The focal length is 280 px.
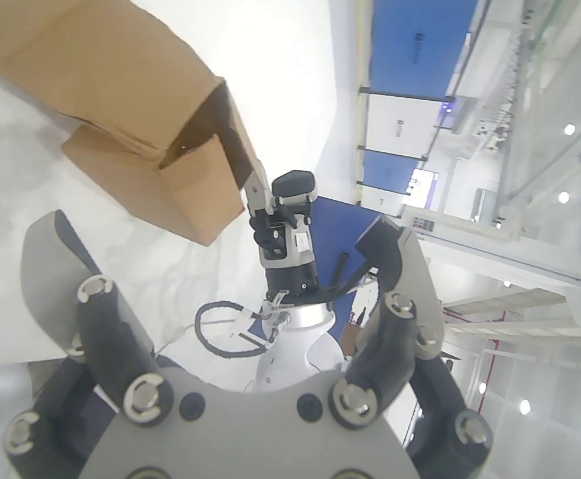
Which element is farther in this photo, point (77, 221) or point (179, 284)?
point (179, 284)

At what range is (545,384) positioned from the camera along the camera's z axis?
5.312m

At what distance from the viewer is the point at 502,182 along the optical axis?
5.726m

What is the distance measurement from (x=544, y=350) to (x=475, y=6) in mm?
6206

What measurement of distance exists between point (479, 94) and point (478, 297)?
412.0cm

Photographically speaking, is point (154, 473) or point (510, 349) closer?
point (154, 473)

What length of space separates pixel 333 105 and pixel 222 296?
0.535 metres

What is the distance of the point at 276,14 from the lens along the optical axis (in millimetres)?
319

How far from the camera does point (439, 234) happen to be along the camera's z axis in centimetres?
553.5

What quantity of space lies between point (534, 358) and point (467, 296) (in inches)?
62.04

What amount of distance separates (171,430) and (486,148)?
7.073m

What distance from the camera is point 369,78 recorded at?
3.518m

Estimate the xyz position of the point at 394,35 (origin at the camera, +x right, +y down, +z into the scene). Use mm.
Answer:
(1129, -2177, 2866)

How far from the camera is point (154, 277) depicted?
0.887ft

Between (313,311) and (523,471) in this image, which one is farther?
(523,471)

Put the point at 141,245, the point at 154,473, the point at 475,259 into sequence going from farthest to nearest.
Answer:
1. the point at 475,259
2. the point at 141,245
3. the point at 154,473

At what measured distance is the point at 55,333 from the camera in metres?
0.073

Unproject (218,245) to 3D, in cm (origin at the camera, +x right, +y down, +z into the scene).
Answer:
(-9.8, 0.9, 37.3)

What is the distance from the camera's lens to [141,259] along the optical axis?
245 mm

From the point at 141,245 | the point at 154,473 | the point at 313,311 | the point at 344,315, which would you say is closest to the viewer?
the point at 154,473

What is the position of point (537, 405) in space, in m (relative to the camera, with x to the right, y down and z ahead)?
(4.337, 2.925, 5.233)

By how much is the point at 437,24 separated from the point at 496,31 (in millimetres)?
2714

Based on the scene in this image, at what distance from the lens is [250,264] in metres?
0.503
